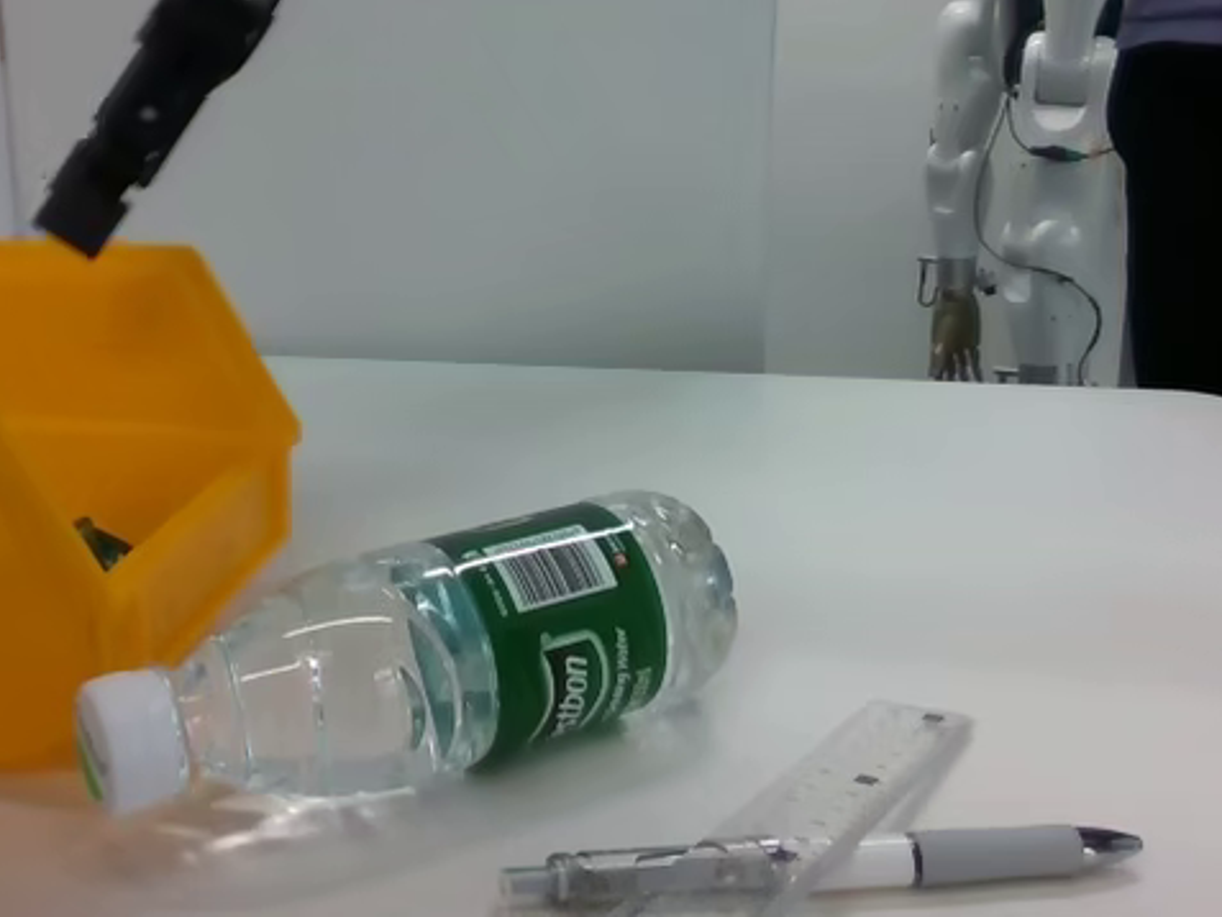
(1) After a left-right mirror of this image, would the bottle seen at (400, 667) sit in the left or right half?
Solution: right
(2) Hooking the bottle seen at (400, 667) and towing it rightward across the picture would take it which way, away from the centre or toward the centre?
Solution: toward the centre
